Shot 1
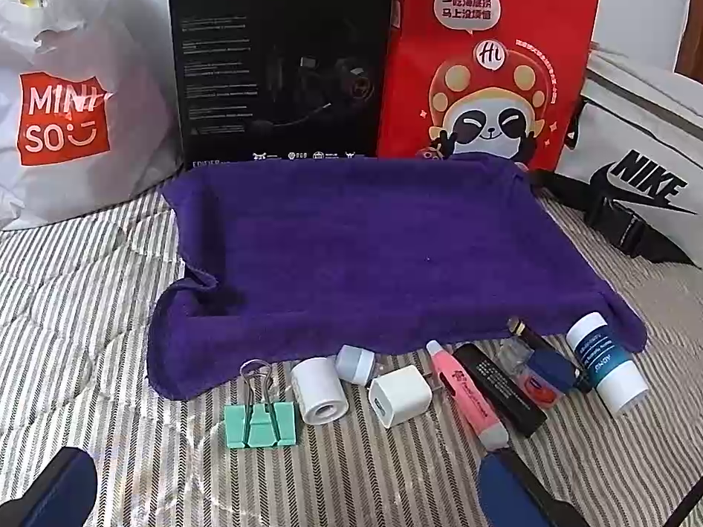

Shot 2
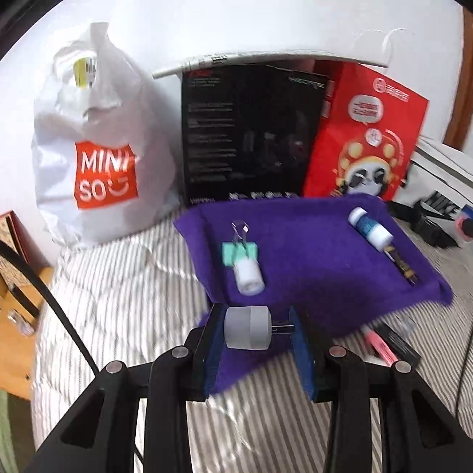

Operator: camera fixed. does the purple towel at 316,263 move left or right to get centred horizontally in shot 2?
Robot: Left
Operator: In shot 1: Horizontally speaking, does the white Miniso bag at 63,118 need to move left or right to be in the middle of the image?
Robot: Right
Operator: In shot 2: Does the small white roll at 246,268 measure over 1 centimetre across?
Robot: Yes
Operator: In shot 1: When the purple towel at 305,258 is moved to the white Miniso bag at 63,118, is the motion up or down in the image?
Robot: Up
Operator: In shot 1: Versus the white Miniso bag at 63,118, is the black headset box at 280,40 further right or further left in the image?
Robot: Right
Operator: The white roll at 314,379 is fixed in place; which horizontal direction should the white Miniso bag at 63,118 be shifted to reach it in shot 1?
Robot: Right
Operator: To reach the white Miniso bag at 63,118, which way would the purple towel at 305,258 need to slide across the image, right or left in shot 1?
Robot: Left
